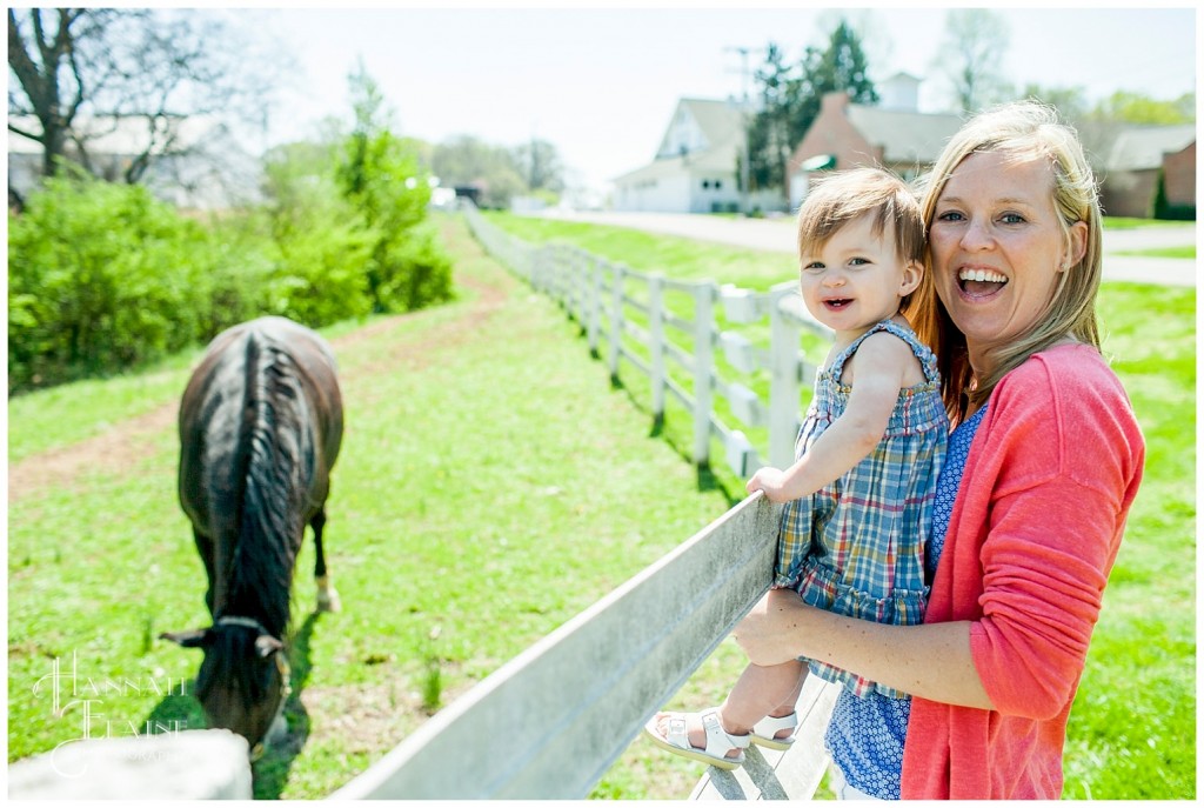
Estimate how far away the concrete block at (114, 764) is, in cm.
77.3
